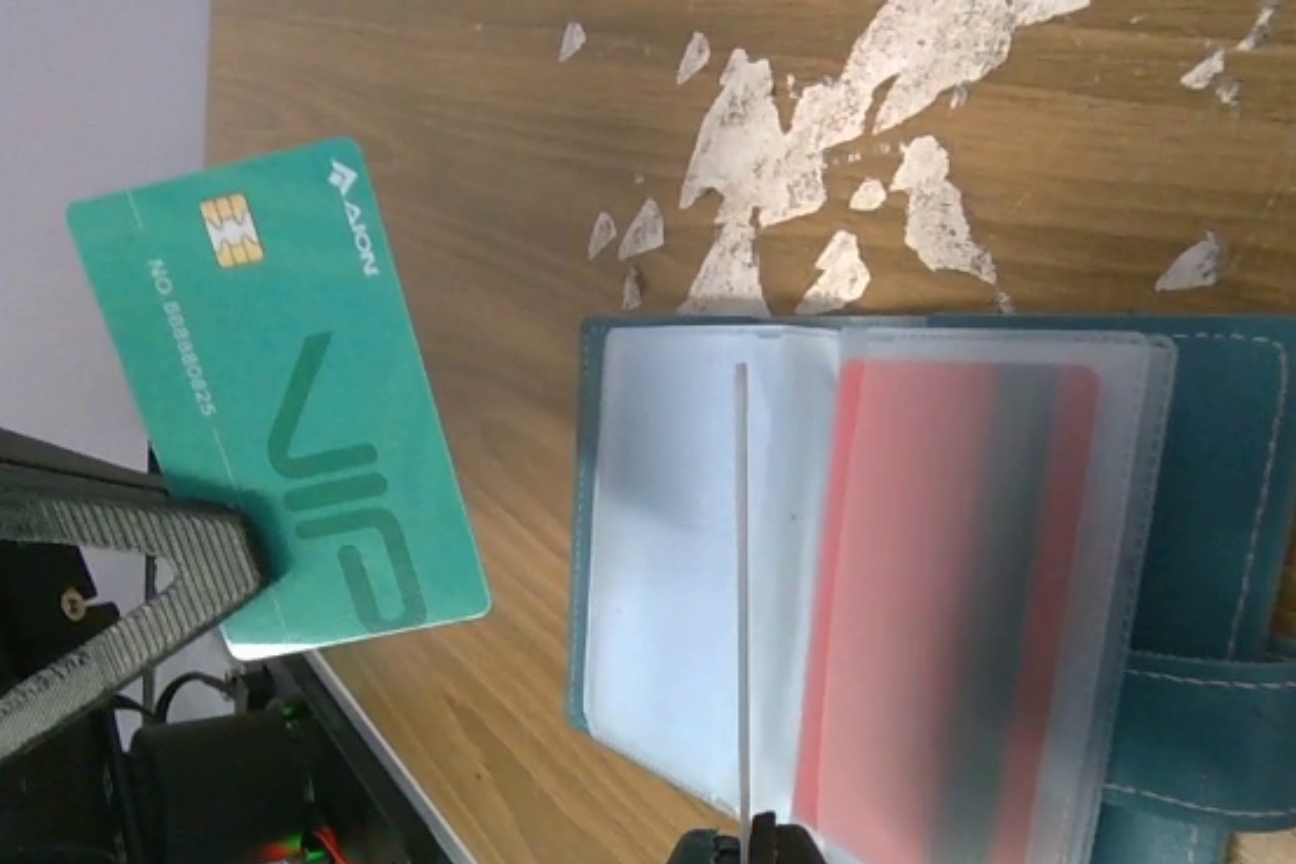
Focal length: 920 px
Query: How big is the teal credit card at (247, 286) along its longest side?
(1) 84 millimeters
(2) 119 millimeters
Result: 1
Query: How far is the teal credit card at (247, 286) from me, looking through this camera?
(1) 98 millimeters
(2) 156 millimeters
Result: 2
